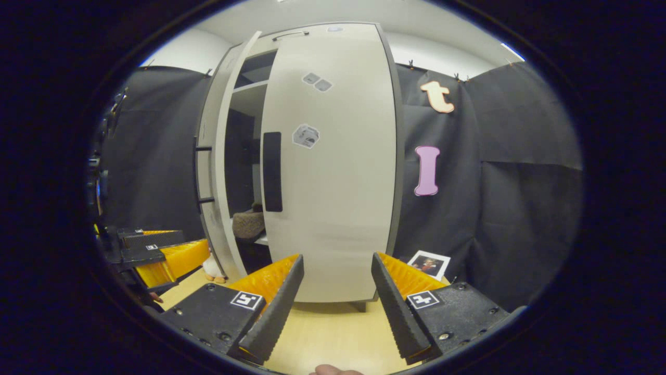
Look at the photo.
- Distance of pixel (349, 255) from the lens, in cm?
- 30.9 centimetres.
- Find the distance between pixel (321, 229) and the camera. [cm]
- 29.0 centimetres.
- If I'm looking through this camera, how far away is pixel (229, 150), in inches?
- 19.2 inches.
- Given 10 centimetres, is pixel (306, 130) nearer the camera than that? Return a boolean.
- False
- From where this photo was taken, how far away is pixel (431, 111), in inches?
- 27.9 inches.
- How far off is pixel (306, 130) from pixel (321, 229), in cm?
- 19.4 centimetres.
